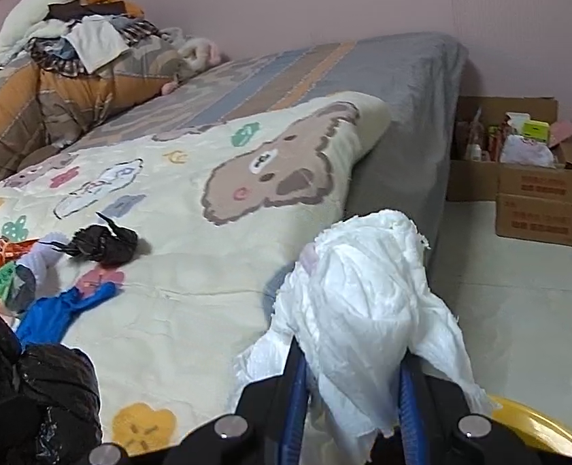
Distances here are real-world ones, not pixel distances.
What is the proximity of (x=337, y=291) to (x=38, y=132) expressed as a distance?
61.77 inches

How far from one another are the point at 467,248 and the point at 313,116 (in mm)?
852

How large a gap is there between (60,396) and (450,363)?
0.14m

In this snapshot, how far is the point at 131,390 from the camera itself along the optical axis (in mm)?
306

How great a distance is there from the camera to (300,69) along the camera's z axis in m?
1.30

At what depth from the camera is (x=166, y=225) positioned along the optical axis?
49.9 cm

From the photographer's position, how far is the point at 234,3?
65.72 inches

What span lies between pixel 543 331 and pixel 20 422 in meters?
1.05

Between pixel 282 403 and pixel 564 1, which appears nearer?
pixel 282 403

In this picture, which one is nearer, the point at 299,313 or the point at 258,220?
the point at 299,313

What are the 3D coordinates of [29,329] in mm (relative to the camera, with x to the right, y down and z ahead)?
(-262, 93, 356)

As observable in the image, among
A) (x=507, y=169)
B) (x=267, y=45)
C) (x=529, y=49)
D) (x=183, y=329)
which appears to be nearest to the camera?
(x=183, y=329)

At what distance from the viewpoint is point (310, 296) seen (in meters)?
0.11

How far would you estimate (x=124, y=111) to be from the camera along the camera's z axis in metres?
1.56

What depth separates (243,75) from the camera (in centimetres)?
145.7

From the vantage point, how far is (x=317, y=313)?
0.351 ft

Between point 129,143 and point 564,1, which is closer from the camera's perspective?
point 129,143

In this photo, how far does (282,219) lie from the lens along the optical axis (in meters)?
0.39

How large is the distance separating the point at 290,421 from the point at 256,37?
188.3 cm

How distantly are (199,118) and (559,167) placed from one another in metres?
1.03

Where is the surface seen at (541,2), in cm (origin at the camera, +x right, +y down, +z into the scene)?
(88.7, -85.8, 114.2)

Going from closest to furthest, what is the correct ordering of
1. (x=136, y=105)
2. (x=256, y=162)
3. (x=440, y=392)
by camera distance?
(x=440, y=392), (x=256, y=162), (x=136, y=105)

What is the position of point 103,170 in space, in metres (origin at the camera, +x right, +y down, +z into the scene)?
(-0.371, -0.123, 0.782)
